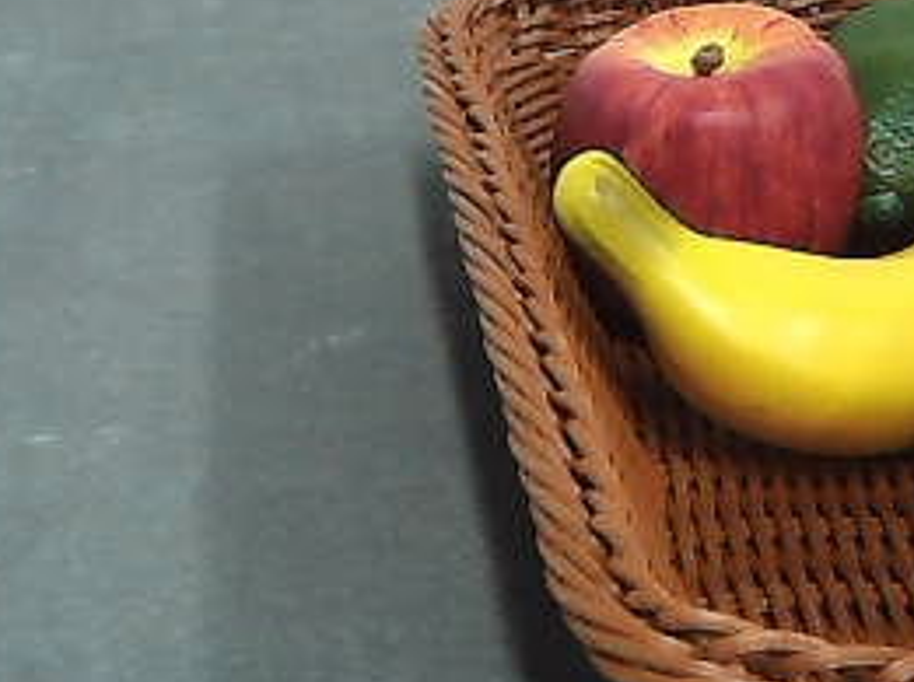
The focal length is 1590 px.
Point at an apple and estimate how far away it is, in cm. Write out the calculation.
Pixel: (726, 103)
Edges: (569, 90), (862, 141)
Apparent size = √((862 - 569)² + (141 - 90)²) = 297 px
Physical size ≈ 6.4 cm
Distance = focal length × physical size / apparent size = 1590 × 6.4 / 297 = 34.3 cm
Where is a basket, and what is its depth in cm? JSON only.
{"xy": [782, 599], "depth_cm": 29.9}
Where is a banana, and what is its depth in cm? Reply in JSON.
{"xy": [814, 354], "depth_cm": 30.0}
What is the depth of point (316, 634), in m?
0.308
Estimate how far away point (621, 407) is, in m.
0.340
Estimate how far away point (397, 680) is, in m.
0.297
